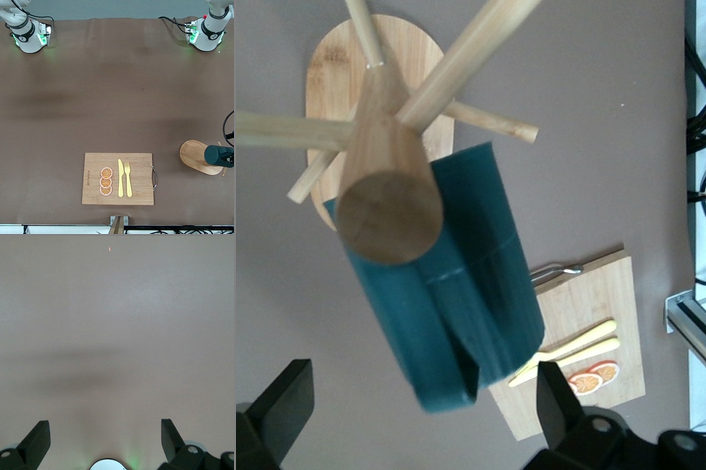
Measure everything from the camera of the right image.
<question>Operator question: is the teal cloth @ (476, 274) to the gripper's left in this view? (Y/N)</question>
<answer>N</answer>
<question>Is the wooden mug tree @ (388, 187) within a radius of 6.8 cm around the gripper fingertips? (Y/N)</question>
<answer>N</answer>
